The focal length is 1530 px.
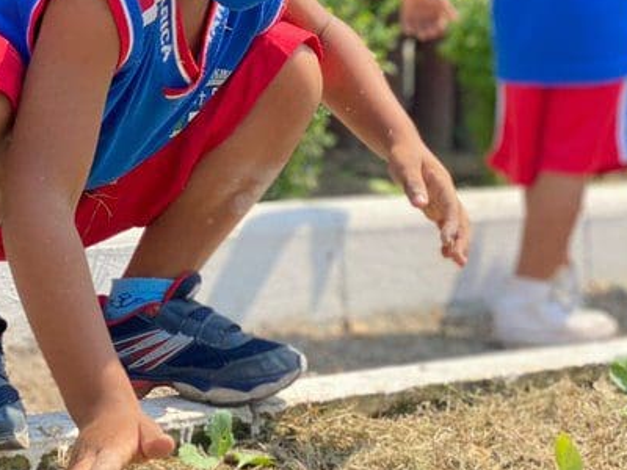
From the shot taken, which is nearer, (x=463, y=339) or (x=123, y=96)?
(x=123, y=96)

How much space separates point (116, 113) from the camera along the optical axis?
2.27m

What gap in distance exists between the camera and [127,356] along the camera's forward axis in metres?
2.55

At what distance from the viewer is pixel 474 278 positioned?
14.8 feet

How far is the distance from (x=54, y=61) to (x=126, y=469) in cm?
60

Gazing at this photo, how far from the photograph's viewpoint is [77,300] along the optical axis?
76.0 inches

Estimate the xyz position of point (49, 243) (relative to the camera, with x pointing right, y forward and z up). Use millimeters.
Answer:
(-336, 1936, -12)

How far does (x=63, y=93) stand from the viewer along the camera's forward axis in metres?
1.98

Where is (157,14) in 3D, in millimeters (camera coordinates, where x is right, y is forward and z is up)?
(-222, 2160, 314)

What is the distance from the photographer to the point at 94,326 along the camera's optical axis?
1.94 meters

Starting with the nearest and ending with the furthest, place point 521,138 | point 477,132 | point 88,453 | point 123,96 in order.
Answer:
point 88,453 → point 123,96 → point 521,138 → point 477,132

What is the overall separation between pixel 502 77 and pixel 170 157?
6.10 feet

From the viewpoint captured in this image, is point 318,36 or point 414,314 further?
point 414,314

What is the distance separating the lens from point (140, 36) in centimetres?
213

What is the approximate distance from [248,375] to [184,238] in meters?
0.28

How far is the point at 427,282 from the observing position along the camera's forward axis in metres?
4.39

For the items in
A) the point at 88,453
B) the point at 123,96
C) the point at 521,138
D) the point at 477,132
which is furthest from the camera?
the point at 477,132

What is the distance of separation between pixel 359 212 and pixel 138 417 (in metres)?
2.39

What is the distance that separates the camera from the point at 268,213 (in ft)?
13.3

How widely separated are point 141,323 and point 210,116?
37 cm

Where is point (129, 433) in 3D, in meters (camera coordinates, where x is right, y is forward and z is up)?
(-0.22, 1.86, -0.24)

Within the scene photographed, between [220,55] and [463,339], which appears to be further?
[463,339]

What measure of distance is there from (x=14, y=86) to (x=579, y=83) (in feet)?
7.59
